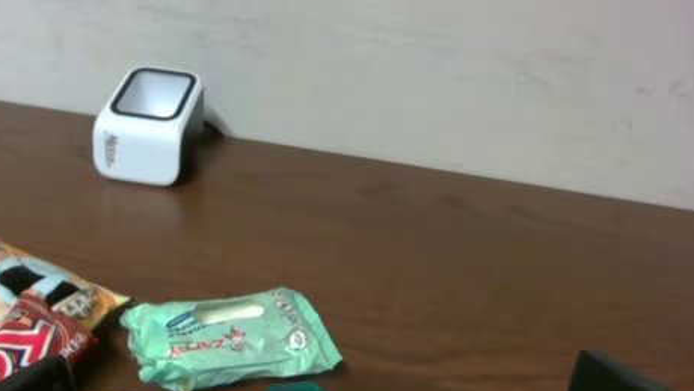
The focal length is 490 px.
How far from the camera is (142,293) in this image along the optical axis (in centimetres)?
33.9

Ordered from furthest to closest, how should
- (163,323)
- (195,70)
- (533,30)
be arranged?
(195,70)
(533,30)
(163,323)

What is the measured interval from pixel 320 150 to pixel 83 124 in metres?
0.290

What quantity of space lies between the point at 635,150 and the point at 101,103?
63.7 cm

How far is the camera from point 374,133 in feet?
1.935

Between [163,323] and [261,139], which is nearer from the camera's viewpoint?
[163,323]

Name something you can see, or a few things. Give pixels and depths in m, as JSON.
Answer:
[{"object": "scanner", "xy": [150, 124], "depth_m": 0.453}]

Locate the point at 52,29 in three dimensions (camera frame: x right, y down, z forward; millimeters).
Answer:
(-351, -198, 567)

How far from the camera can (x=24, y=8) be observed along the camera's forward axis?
560 millimetres

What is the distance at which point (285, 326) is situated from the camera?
0.949 feet

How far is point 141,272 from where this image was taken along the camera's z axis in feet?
1.176

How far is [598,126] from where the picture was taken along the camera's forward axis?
565 millimetres

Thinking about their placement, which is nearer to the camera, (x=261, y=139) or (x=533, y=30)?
(x=533, y=30)

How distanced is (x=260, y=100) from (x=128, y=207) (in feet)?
0.711

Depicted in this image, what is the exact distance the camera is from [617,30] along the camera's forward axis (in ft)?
1.711

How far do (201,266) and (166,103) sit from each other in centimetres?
19.2

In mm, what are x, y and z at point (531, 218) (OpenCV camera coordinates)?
(193, 24, 527)

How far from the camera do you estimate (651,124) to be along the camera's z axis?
1.836ft
